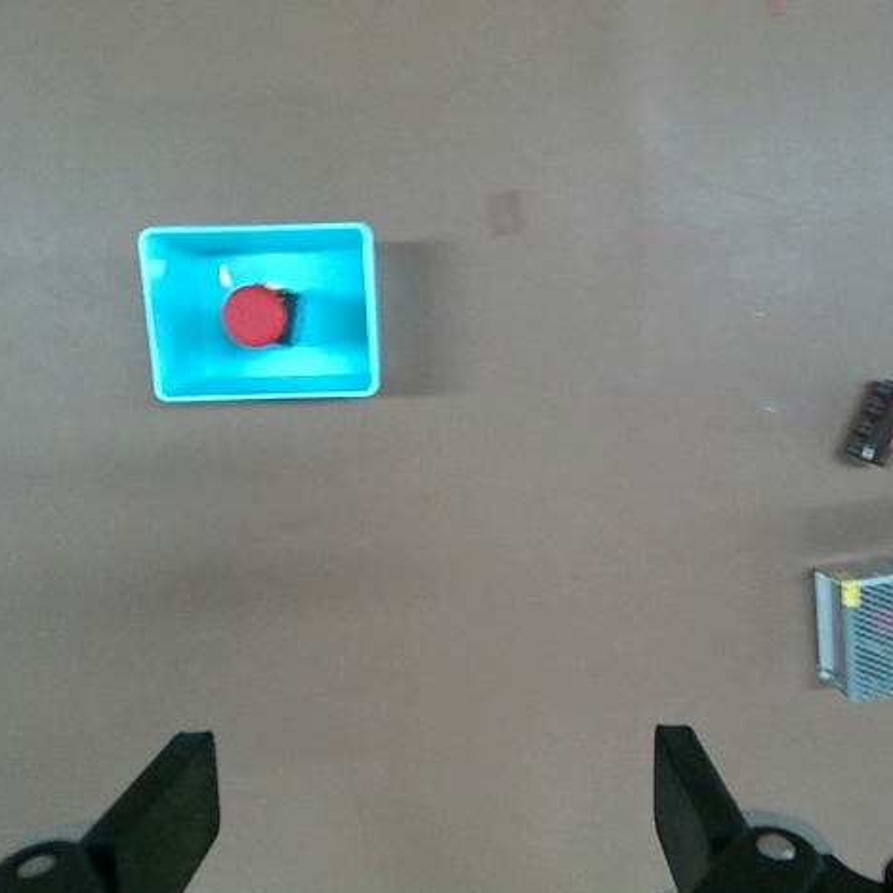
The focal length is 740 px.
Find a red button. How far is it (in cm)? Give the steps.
Position in the image: (254, 313)
Opposite edges: (224, 315), (289, 315)
Size in pixels = 289 - 224 = 65 px
Actual size: about 4.0 cm
Depth = focal length * actual size / size in pixels = 740 * 4.0 / 65 = 45.5 cm
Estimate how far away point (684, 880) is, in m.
0.122
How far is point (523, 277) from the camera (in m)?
0.537
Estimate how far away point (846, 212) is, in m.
0.532
